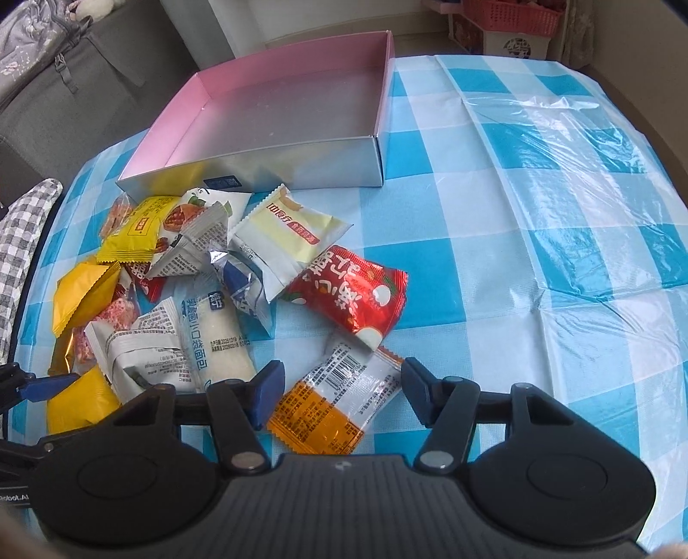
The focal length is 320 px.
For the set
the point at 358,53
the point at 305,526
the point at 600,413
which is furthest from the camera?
the point at 358,53

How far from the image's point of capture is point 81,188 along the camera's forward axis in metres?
0.342

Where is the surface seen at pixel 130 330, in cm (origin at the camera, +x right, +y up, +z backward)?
(-12.6, -2.2, -16.1)

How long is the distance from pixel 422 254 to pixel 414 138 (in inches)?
4.34

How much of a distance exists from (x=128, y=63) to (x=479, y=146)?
0.842m

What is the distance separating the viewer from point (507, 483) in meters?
0.046

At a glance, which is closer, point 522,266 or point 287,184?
point 522,266

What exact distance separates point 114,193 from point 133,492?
389 millimetres

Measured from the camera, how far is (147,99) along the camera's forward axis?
61.3cm

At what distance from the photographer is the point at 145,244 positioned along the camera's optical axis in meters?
0.202

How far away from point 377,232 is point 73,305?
227 millimetres

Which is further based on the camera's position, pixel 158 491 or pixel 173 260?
pixel 173 260

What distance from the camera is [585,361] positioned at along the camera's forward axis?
14.2cm

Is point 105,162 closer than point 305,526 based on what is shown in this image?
No

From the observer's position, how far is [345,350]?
167mm

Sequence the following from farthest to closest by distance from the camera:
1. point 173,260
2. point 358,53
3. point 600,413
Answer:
point 358,53 > point 173,260 > point 600,413

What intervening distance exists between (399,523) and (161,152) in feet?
1.233

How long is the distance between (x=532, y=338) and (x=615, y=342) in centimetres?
6.2

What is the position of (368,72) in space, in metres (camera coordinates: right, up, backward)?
(0.028, 0.235, -0.282)

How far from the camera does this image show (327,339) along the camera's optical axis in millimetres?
182

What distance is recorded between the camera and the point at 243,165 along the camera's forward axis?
20.9 cm

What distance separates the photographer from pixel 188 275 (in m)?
0.227

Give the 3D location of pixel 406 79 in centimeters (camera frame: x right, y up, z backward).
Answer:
(6.7, 22.1, -27.3)
